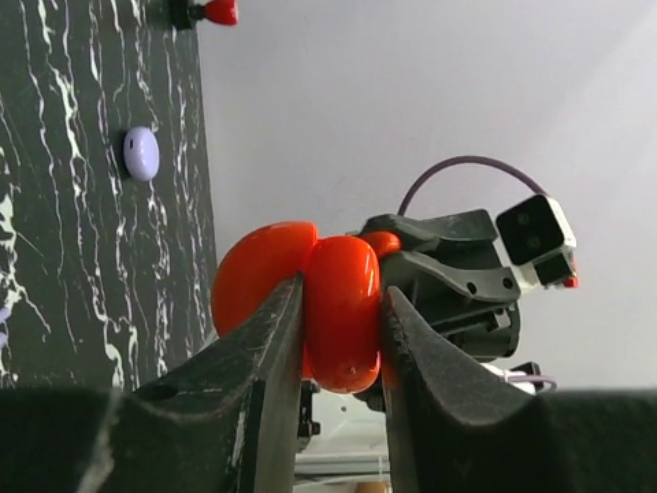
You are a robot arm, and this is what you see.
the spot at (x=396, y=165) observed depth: 82.5 centimetres.
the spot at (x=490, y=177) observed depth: 81.7 centimetres.
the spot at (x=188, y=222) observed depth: 68.3 centimetres.
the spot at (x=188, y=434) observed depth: 4.6 centimetres.
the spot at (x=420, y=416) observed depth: 6.2 centimetres.
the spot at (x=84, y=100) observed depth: 41.6 centimetres.
